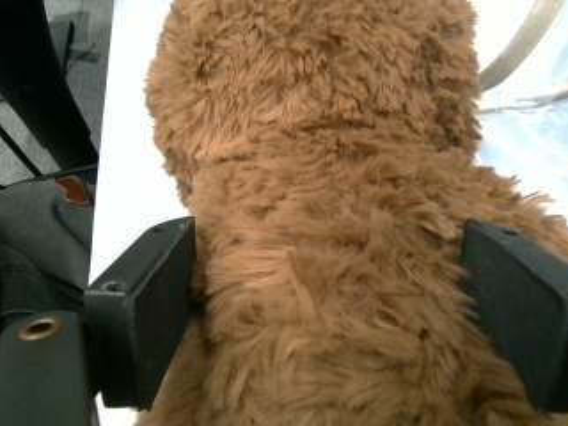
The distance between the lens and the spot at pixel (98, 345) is 64 mm.
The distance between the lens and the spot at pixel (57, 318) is 64 mm.
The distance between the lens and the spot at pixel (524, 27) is 149 mm.
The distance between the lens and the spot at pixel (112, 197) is 234 mm.
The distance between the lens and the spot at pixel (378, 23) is 115 mm.
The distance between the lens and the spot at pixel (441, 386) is 82 mm.
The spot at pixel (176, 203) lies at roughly 227 mm from the camera.
